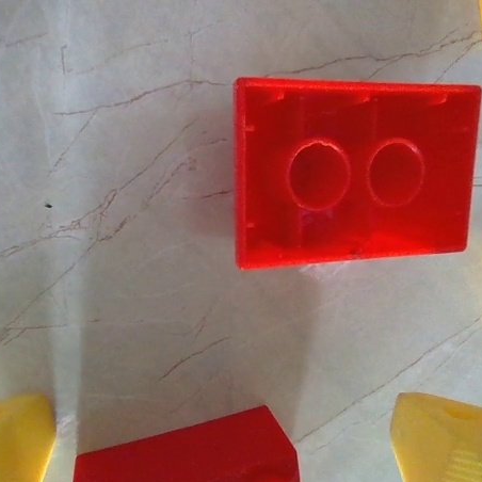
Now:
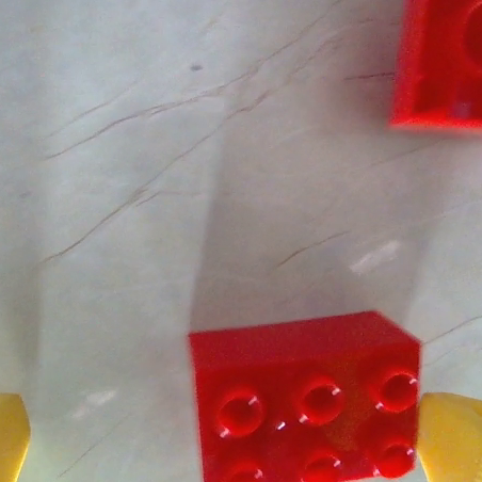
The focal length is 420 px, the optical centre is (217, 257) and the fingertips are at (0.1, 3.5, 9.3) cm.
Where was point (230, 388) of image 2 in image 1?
out of view
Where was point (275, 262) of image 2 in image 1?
[158, 376]
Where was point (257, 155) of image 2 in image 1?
[124, 280]
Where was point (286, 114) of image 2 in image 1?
[149, 237]
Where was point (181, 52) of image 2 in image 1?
[32, 193]
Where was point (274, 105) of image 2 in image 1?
[135, 230]
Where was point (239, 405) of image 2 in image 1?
out of view
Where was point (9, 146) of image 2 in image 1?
out of view
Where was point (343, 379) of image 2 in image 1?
out of view
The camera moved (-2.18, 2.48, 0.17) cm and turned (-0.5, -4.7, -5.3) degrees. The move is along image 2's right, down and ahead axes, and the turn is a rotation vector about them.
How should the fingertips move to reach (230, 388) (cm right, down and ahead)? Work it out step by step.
Same point in image 1: out of view, so can't triangulate
Depth by eye ≈ 8.1 cm
Right of the camera = (x - centre x) * depth / focal length = (230 - 217) * 8.1 / 420 = 0.3 cm
Down from the camera = (y - centre y) * depth / focal length = (388 - 257) * 8.1 / 420 = 2.5 cm
From the fingertips = (right, down, depth) - fingertips = (0.3, 2.5, 8.1) - (0.1, 3.5, 9.3) = (0.2, -1.0, -1.2) cm
Is that point where the fingertips would close? maybe
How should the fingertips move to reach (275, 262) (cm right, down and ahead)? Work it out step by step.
Same point in image 1: (158, 376)
Lens distortion: small
With the camera's turn undone = (158, 376) rotated by (0.5, 4.7, 5.3) degrees = (182, 367)
Parallax in y = 367 - 262 = 105 px
Pixels from centre = 367 - 257 = 110 px
Depth = (focal length * move down - pixels from centre * move ahead) / parallax = (420 * 2.48 - 110 * 0.17) / 105 = (1041.6 - 18.7) / 105 = 1022.9 / 105 = 9.7 cm
Right of the camera = (x - centre x) * depth / focal length = (275 - 217) * 9.7 / 420 = 1.3 cm
Down from the camera = (y - centre y) * depth / focal length = (262 - 257) * 9.7 / 420 = 0.1 cm
From the fingertips = (right, down, depth) - fingertips = (1.3, 0.1, 9.7) - (0.1, 3.5, 9.3) = (1.2, -3.4, 0.4) cm
Is that point where the fingertips would close? no
